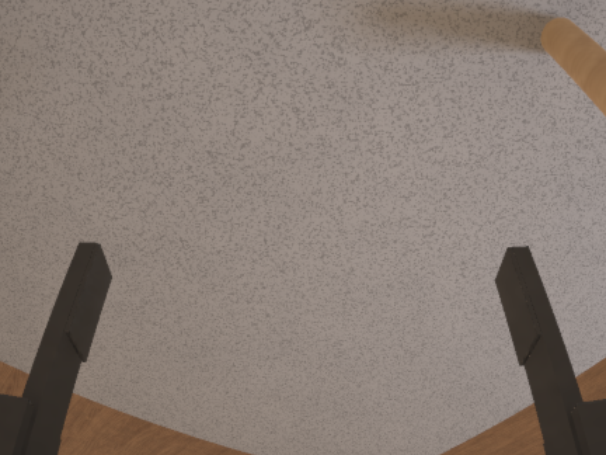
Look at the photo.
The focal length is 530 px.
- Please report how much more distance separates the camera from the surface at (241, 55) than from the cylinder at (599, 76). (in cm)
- That's about 4.7 centimeters.
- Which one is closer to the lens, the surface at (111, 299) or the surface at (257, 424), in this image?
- Going with the surface at (111, 299).
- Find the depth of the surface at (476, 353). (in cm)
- It's 34.9 centimeters away.
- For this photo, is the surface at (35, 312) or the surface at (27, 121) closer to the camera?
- Should be the surface at (27, 121).
